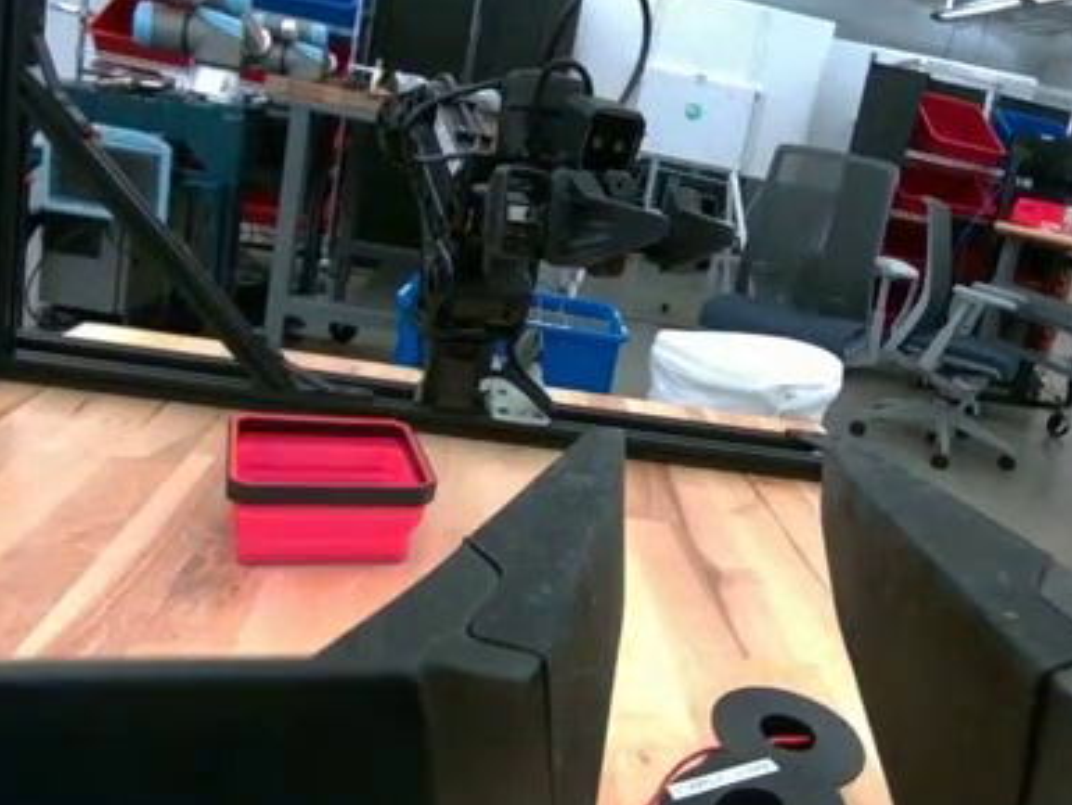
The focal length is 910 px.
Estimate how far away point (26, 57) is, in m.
0.641
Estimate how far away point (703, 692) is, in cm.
47.0
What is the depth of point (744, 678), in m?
0.489
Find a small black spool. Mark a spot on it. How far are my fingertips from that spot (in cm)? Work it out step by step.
Where the fingertips would meet: at (732, 474), depth: about 10.9 cm
Small black spool: at (761, 714), depth: about 40.4 cm
Ahead = object depth - fingertip depth = 40.4 - 10.9 = 29.5 cm
Right of the fingertips: about 4.2 cm
Down from the fingertips: about 15.8 cm
Straight-line distance = sqrt(ahead^2 + right^2 + down^2) = sqrt(29.5^2 + 4.2^2 + 15.8^2) = 33.7 cm
